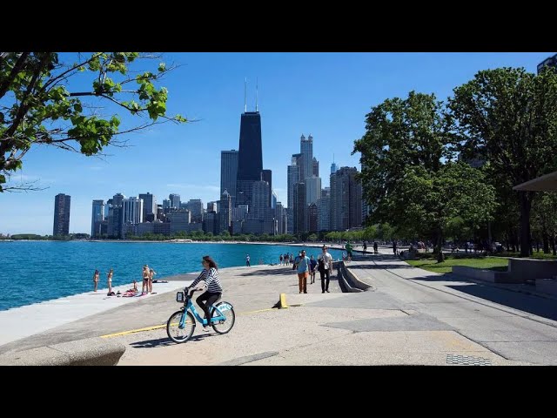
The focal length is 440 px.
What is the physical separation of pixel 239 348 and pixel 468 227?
48.9 m

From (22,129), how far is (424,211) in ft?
103

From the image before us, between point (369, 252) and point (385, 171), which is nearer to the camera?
point (385, 171)

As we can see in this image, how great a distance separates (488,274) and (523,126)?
2107 centimetres

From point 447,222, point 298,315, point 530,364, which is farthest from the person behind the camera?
point 447,222

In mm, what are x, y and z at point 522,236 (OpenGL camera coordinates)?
(19766, -2220, -35375)

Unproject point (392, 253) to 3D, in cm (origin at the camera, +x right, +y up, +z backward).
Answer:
(1764, -696, -6788)

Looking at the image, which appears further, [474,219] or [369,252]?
[369,252]

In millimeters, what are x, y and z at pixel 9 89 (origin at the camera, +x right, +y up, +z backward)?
(-3555, 1579, -5766)

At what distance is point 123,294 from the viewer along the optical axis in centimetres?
2506

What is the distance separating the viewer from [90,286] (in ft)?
136

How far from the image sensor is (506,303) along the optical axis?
46.3 ft

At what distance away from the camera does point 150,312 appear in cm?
1741

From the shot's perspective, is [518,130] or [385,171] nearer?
[518,130]

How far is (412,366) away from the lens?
677cm

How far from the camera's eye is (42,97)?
562 cm

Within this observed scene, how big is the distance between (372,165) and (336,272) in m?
12.8

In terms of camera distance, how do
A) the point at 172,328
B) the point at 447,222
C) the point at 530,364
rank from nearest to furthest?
the point at 530,364
the point at 172,328
the point at 447,222

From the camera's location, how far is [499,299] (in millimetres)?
15141

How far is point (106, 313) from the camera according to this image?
58.6 ft

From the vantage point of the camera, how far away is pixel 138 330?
1095 centimetres

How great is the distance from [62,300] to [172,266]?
55.1 meters

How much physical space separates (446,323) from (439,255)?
26.8 m
